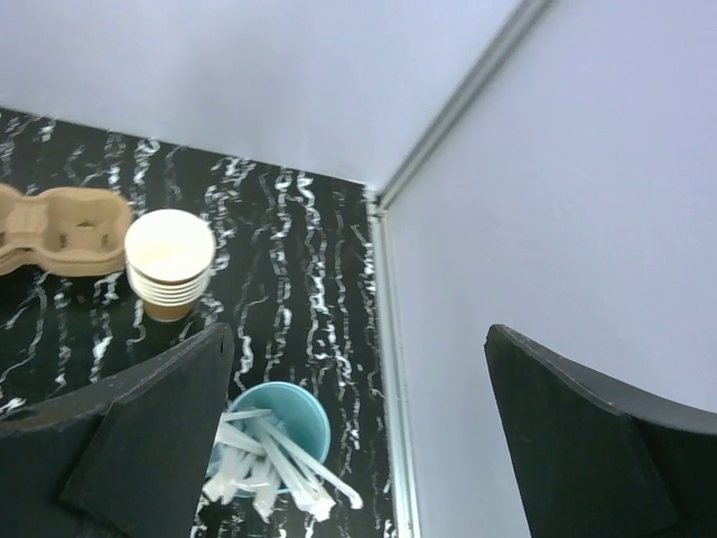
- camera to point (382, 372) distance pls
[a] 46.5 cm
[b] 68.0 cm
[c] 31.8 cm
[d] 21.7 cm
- b
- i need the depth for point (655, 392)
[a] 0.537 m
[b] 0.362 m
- b
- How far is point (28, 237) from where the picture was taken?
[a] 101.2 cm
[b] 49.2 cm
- b
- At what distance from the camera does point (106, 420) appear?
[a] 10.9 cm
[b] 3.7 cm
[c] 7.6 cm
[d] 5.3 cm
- c
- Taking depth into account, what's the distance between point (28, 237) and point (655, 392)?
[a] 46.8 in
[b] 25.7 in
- b
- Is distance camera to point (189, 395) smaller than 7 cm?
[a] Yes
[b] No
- b
